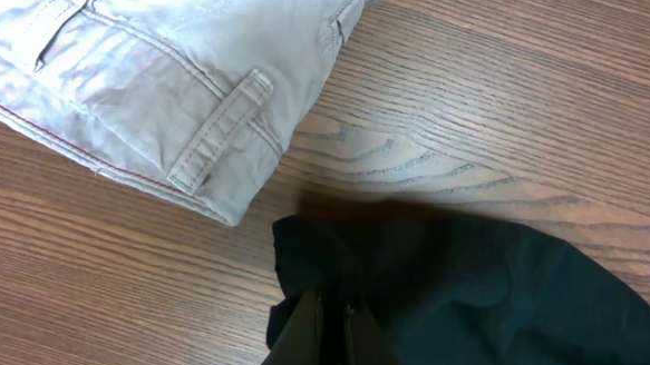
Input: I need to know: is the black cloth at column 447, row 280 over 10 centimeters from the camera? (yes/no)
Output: Yes.
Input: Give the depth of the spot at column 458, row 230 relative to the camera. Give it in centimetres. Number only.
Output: 26.1
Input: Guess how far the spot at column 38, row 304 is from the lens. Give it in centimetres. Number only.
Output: 28.6
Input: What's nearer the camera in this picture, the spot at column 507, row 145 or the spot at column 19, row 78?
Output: spot at column 19, row 78
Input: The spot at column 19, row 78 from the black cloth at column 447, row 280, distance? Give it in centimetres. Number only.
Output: 28.1
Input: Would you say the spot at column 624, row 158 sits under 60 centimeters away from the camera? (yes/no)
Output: Yes.
